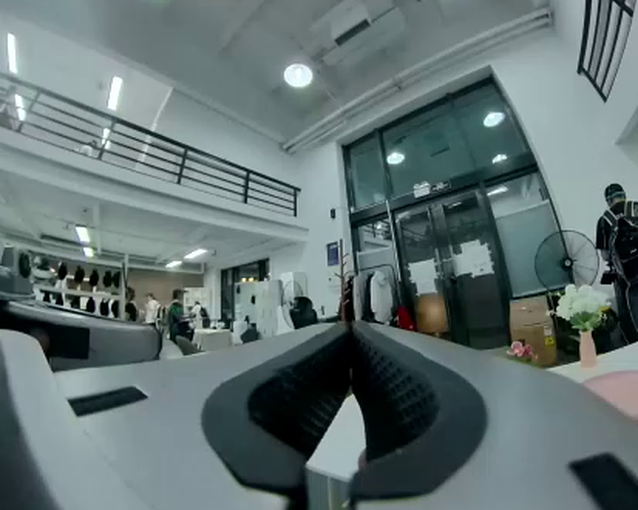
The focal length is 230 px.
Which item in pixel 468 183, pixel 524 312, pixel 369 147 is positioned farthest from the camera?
pixel 369 147

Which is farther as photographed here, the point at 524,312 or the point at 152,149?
the point at 152,149

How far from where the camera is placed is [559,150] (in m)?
2.167

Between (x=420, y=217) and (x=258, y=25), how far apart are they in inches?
202.32

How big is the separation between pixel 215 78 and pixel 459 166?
5.646 metres

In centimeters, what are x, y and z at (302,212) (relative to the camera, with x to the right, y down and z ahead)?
(-43.8, -105.3, 585.7)

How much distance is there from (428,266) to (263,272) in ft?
15.602

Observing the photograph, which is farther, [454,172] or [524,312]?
[454,172]

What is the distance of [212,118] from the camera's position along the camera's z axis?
14.697 ft

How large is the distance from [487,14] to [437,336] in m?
6.216

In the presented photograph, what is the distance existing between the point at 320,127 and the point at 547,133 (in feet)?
15.488

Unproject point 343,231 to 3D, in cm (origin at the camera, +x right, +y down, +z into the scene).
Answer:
(52.3, -50.1, 496.9)

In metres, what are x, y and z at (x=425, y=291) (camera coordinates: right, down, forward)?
(1.857, 0.691, 3.932)

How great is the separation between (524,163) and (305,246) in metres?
4.818

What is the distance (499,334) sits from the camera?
119.17 inches

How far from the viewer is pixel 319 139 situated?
5.395 m

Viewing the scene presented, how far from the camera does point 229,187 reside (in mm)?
4681

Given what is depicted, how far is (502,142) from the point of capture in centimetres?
303.4

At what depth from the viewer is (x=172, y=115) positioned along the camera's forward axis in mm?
3840

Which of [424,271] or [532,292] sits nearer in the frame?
[532,292]

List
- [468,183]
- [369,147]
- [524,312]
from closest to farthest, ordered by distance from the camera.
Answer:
[524,312], [468,183], [369,147]

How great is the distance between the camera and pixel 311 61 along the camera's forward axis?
166.30 inches

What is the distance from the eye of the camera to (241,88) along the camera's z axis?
476.8 centimetres
